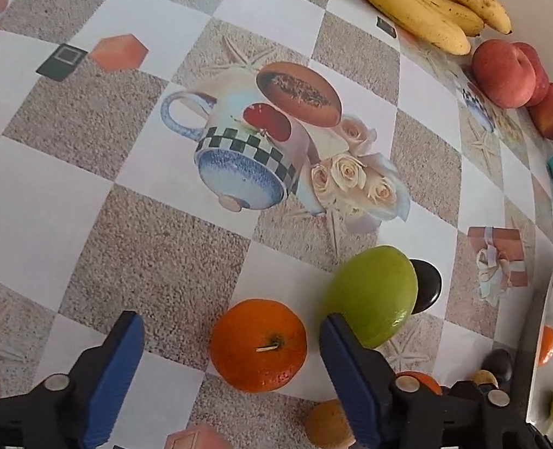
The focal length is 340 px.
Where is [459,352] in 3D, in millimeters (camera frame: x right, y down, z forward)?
(122, 81, 183)

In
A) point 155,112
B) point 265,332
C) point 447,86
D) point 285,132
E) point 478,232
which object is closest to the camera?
point 265,332

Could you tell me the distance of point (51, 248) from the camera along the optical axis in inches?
4.50

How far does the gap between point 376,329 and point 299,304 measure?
38 millimetres

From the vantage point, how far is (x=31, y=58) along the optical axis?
12.6 cm

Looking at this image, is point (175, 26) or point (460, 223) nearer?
point (175, 26)

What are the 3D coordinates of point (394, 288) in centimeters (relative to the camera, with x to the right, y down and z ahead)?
(4.9, 2.6, 13.1)

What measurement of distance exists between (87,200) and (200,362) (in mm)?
84

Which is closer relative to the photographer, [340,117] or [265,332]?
[265,332]

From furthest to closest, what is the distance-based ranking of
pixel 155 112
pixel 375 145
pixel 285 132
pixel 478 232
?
pixel 478 232
pixel 375 145
pixel 285 132
pixel 155 112

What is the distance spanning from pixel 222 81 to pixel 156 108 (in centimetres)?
3.9

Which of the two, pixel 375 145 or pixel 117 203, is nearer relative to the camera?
pixel 117 203

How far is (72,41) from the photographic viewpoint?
0.450 feet

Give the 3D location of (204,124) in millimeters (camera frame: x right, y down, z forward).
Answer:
(-34, -48, 153)

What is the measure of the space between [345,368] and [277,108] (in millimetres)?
133

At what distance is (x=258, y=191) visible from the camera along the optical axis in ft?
0.51

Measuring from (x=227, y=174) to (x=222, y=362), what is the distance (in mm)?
84

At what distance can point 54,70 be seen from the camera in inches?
5.13

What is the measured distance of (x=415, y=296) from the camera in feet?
0.45

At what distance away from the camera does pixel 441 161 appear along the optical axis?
211mm

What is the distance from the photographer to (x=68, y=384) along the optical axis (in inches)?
2.51

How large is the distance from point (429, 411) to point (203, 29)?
8.05 inches

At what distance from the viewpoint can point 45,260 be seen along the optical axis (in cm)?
11.2
